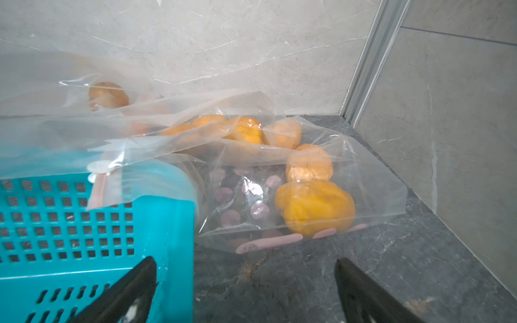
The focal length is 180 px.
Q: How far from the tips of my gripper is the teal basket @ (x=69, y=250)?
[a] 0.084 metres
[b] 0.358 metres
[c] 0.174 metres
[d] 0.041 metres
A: c
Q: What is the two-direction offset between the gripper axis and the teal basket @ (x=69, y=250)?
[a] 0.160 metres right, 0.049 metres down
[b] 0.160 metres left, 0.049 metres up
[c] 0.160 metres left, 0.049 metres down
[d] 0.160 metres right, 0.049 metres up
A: c
